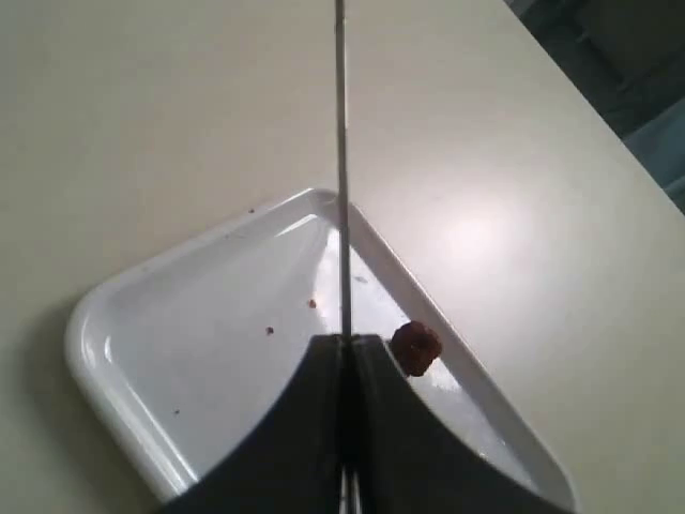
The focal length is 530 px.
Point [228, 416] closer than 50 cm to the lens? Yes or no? yes
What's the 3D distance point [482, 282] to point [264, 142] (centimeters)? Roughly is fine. roughly 19 cm
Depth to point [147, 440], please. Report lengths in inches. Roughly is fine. roughly 8 in
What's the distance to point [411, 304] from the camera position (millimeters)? roughly 329 mm
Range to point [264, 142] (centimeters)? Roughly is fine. roughly 33 cm
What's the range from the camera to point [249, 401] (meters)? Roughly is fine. roughly 0.24 m
